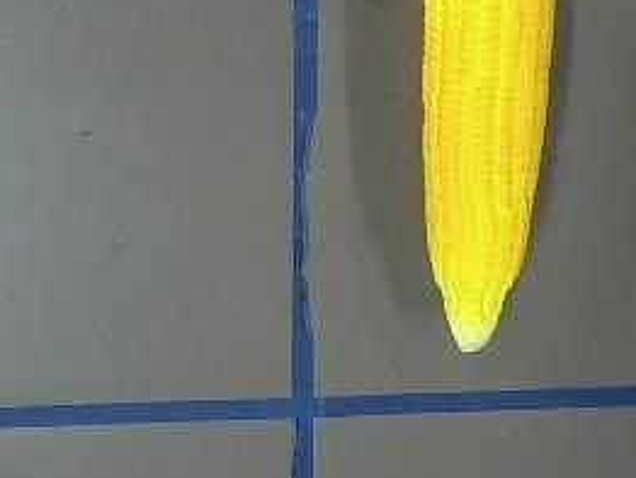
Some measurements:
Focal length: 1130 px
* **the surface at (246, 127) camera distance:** 47.1 centimeters.
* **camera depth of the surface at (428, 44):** 44.0 centimeters.
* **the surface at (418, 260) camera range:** 49.9 centimeters.
